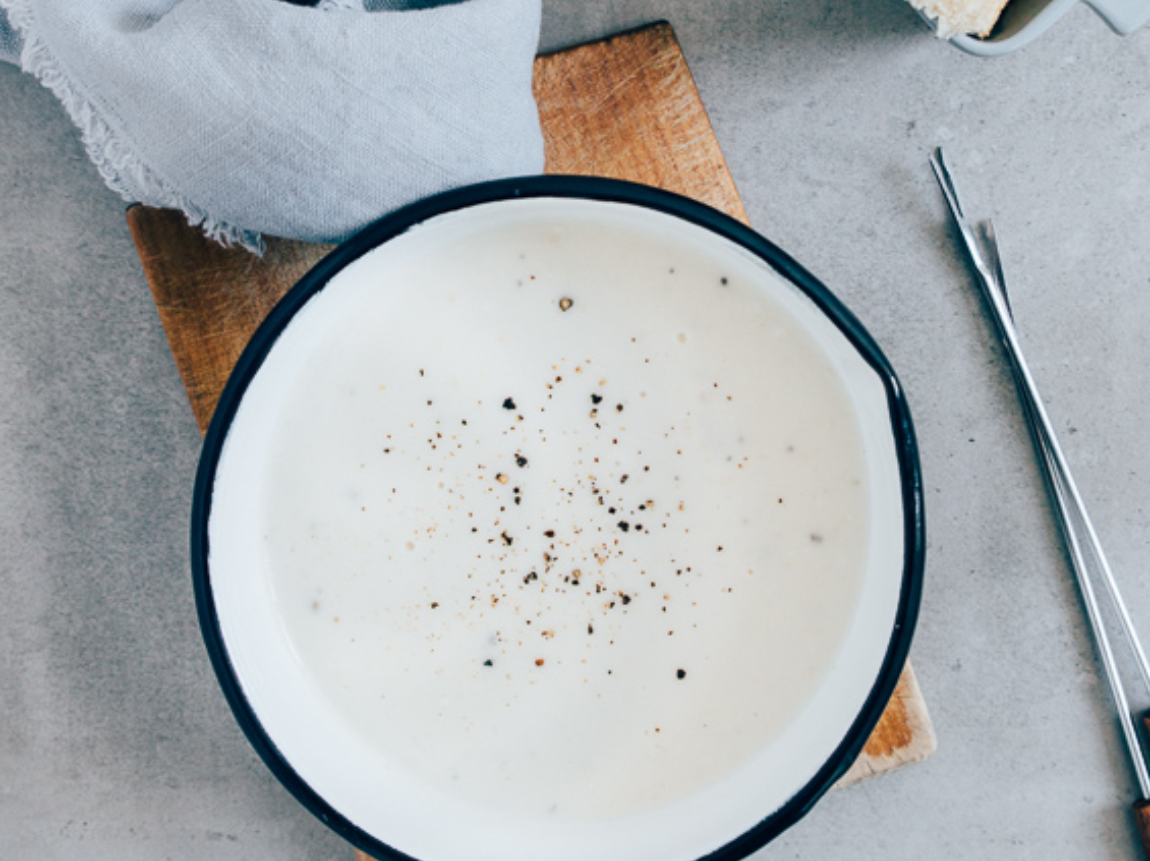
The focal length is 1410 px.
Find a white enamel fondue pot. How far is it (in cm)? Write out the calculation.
Pixel: (479, 623)
Edges: (192, 544), (918, 544)
Span in the image = 918 - 192 = 726 px
True span ≈ 16.5 cm
Distance from the camera = focal length × true span / span in the image = 1410 × 16.5 / 726 = 32.0 cm
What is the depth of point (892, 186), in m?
0.377
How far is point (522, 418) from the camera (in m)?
0.318
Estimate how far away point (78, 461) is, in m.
0.374
